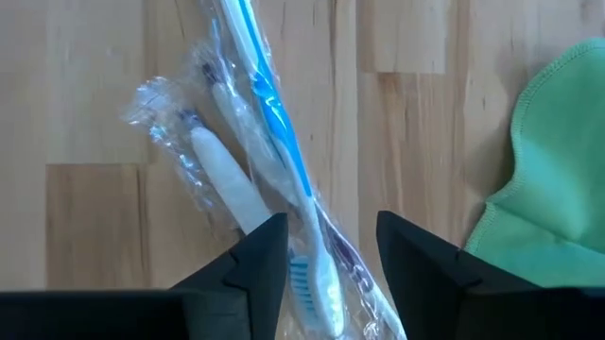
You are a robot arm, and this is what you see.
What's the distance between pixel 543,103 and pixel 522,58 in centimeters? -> about 2.5 cm
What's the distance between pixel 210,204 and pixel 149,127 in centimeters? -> about 4.0 cm
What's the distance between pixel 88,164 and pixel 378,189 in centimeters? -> about 11.9 cm
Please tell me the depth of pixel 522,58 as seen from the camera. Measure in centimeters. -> about 14.6 cm
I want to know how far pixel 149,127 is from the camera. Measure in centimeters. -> about 12.4 cm
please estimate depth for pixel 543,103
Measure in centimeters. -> about 13.9 cm
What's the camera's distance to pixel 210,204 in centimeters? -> about 12.5 cm
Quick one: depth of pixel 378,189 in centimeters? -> about 13.4 cm
